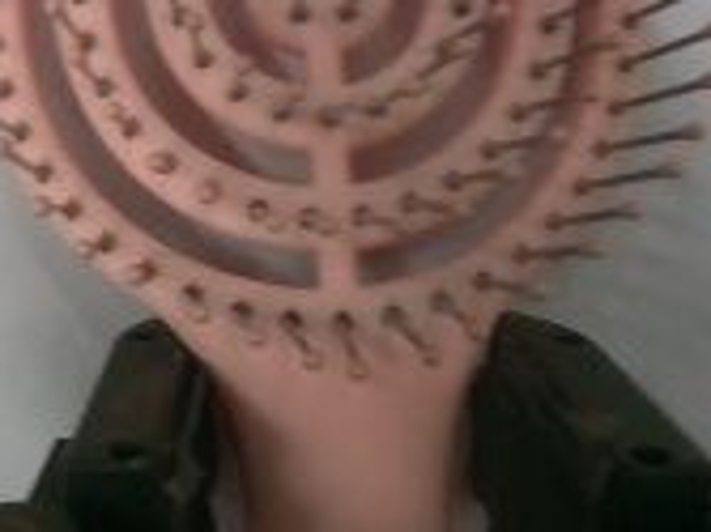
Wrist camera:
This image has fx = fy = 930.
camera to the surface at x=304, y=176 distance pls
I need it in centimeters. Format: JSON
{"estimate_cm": 8.6}

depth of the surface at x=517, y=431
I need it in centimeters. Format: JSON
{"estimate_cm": 8.1}

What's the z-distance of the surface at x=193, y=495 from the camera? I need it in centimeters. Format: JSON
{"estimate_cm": 7.1}

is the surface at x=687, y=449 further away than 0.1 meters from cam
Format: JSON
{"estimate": false}

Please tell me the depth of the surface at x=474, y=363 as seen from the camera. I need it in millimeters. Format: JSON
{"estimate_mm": 90}

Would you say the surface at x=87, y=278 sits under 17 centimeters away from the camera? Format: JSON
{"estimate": true}

